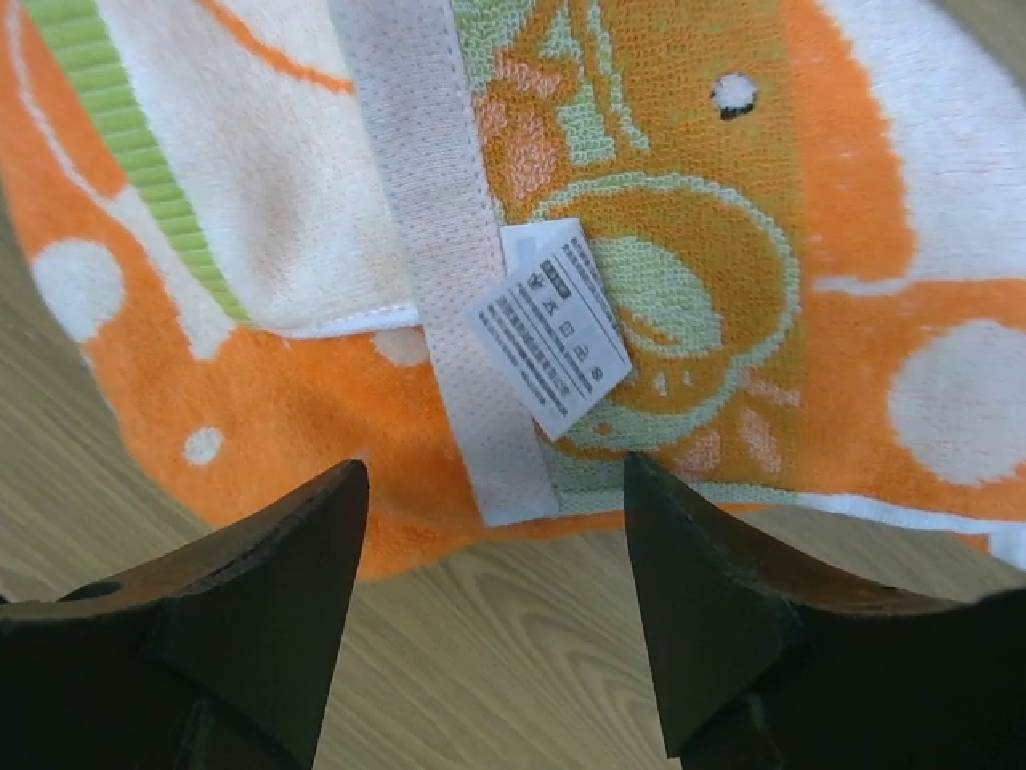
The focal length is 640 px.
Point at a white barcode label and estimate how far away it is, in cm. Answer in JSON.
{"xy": [547, 321], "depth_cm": 13.9}
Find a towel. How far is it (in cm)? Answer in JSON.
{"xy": [247, 207], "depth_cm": 14.6}
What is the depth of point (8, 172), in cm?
17.2
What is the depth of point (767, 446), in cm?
15.0
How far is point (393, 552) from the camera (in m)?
0.169
